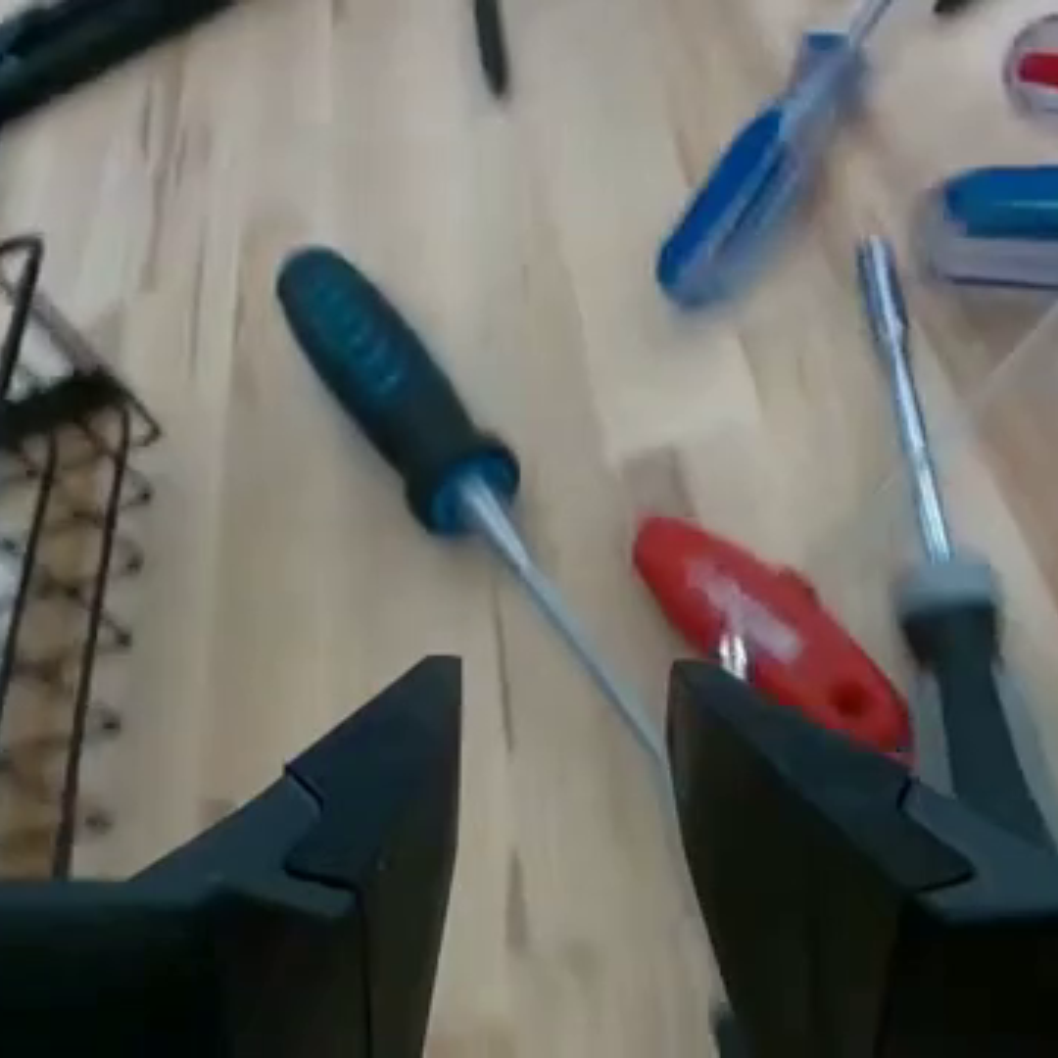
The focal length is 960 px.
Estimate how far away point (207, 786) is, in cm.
26.8
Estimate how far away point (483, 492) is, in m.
0.257
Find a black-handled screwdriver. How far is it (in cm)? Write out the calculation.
Location: (456, 465)
Opposite edges: (446, 536), (519, 476)
Span in pixels = √((519 - 446)² + (536 - 476)²) = 94 px
Real span ≈ 2.6 cm
Distance from the camera = focal length · real span / span in pixels = 960 · 2.6 / 94 = 26.6 cm
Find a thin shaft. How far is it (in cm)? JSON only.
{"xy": [880, 292], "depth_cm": 25.2}
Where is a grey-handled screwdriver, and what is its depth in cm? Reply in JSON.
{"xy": [947, 589], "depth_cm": 19.1}
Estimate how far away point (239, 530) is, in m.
0.313
